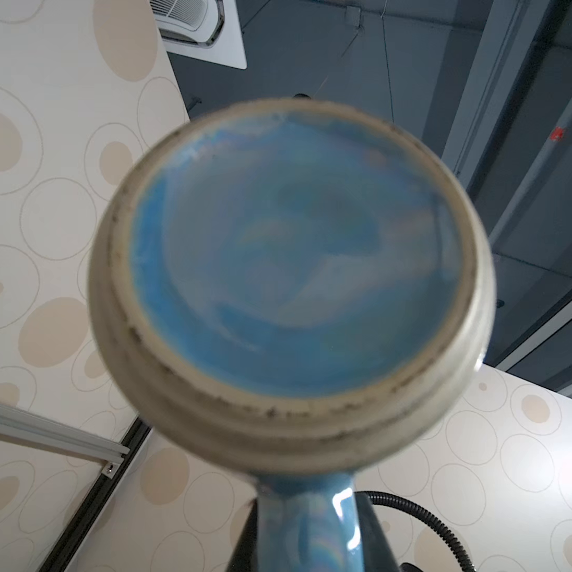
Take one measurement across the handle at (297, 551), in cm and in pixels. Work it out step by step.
Physical size ~ 1.9 cm
Edge pixels: (257, 553), (362, 549)
Size in the image = sqrt((362 - 257)**2 + (553 - 549)**2) = 105 px
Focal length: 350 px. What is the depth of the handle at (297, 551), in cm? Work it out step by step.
Depth = focal length * physical size / size in the image = 350 * 1.9 / 105 = 6.3 cm
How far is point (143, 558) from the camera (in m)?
0.672
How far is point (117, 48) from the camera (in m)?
0.460
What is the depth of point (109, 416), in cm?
68.6
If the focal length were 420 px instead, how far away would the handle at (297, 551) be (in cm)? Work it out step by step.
Depth = focal length * physical size / size in the image = 420 * 1.9 / 105 = 7.6 cm
